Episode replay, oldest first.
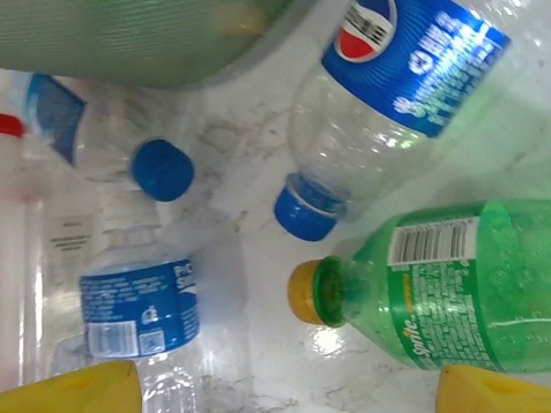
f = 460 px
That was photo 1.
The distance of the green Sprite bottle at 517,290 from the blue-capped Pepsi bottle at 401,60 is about 82 millimeters.
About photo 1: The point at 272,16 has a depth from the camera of 223 millimeters.
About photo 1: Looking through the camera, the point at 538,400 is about 72 millimeters away.
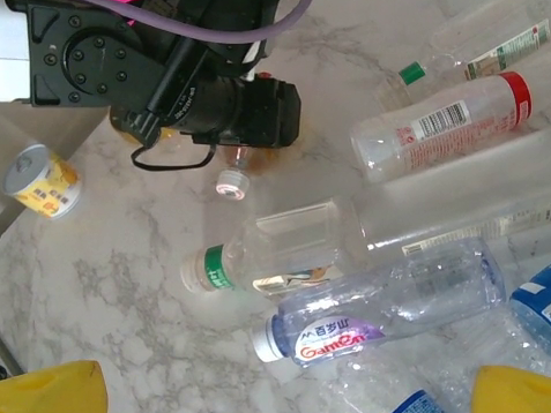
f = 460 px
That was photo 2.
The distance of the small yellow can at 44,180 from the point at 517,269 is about 514 millimeters.
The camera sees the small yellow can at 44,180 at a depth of 551 millimeters.
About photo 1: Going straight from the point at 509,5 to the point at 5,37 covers 175 millimeters.
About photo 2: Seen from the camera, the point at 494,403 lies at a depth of 83 millimeters.
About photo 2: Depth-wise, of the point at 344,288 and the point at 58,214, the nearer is the point at 344,288.
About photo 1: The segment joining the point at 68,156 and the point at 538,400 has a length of 255 millimeters.
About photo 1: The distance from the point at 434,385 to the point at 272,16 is 192 millimeters.
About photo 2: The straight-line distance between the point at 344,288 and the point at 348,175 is 141 millimeters.
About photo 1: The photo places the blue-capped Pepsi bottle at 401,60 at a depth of 151 millimeters.
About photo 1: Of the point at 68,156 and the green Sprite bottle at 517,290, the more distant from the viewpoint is the point at 68,156.
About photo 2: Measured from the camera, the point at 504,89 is 359 millimeters away.
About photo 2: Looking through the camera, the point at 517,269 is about 331 millimeters away.
